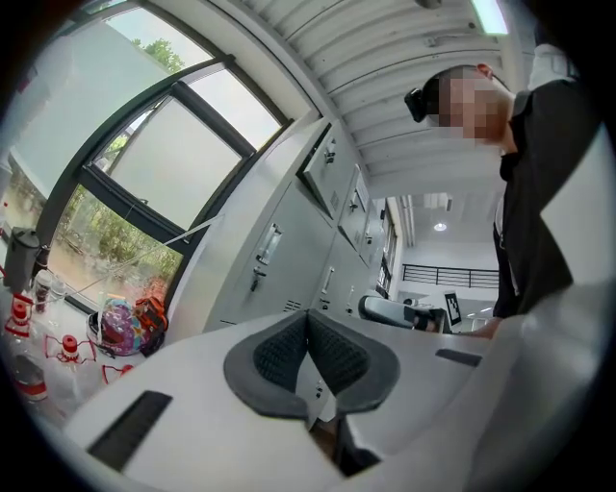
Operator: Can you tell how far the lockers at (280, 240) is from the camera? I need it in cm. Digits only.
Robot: 39.6
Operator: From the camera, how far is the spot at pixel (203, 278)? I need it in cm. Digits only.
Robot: 39.2
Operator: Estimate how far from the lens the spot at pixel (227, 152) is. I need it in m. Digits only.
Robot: 0.951
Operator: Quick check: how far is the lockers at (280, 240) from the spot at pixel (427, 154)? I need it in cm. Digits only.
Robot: 206.9
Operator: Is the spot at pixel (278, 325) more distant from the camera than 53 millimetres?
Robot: yes
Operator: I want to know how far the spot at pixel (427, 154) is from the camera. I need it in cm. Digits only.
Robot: 128.2
